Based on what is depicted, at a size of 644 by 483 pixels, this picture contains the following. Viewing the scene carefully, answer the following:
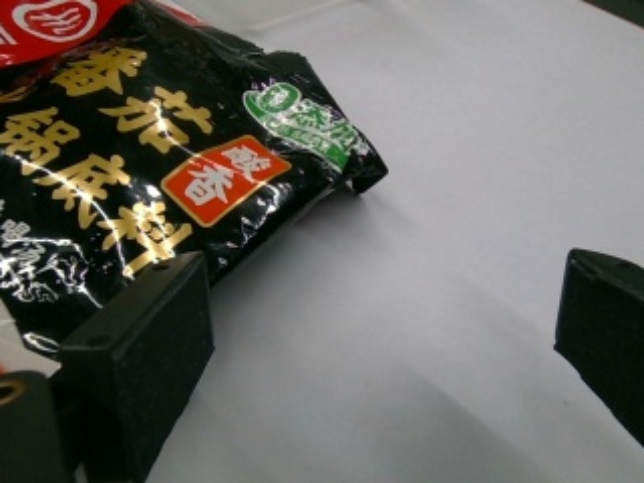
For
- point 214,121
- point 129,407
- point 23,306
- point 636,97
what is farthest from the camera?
point 636,97

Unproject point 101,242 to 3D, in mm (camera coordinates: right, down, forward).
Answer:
(-49, 0, 100)

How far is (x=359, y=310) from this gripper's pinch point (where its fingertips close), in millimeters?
25

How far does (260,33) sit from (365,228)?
134mm

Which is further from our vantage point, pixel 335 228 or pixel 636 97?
pixel 636 97

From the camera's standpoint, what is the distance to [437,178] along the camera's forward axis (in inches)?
6.89

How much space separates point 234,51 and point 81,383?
125 mm

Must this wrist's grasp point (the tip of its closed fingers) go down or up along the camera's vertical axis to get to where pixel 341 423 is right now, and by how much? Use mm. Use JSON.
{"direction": "down", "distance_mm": 39}

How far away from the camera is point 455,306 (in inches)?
5.39

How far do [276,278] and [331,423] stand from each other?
0.149 ft

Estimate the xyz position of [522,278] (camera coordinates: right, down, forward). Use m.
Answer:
(0.069, 0.013, 0.148)

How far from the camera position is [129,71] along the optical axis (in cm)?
12.3

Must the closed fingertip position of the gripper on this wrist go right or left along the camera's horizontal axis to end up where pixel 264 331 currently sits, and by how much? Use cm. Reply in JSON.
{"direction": "left", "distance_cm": 3.1}

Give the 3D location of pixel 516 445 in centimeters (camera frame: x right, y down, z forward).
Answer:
(5.1, 5.4, 11.2)

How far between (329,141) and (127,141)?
5.3 cm

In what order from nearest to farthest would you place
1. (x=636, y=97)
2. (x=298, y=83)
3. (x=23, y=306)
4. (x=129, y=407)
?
1. (x=129, y=407)
2. (x=23, y=306)
3. (x=298, y=83)
4. (x=636, y=97)

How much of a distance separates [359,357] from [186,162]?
70mm

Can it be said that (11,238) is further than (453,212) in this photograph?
No

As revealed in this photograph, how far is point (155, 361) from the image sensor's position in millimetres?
66

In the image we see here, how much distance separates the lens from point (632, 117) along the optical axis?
230mm

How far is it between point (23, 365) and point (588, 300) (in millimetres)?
110

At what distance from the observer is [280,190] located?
11.7 cm

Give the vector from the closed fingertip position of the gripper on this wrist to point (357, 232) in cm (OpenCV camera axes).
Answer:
(-0.3, -1.0, 3.9)

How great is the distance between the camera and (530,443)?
112 mm

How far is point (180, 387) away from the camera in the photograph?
7.3cm

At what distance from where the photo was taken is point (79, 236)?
0.100m

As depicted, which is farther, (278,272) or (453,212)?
(453,212)
